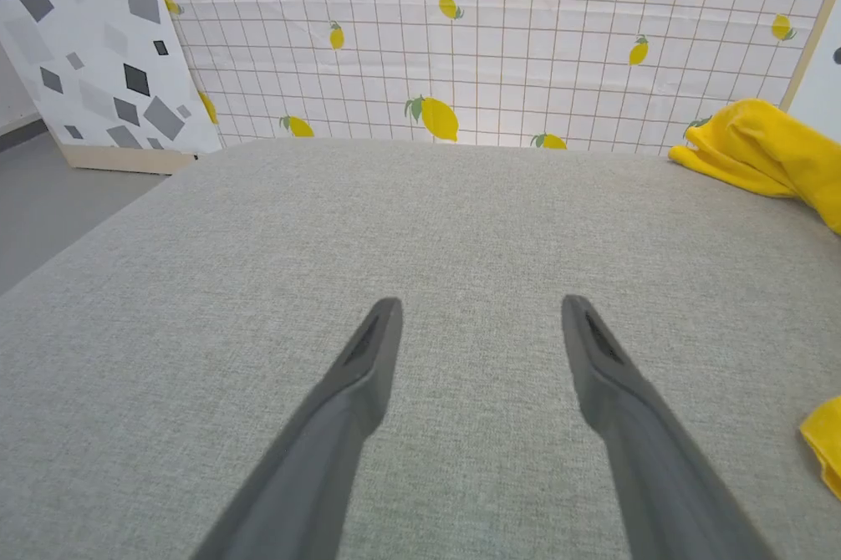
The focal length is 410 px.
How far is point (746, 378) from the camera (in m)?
0.181
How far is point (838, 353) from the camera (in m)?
0.190
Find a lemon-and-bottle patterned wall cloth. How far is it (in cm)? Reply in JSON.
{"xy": [593, 72], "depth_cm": 78.4}
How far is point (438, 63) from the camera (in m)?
0.818
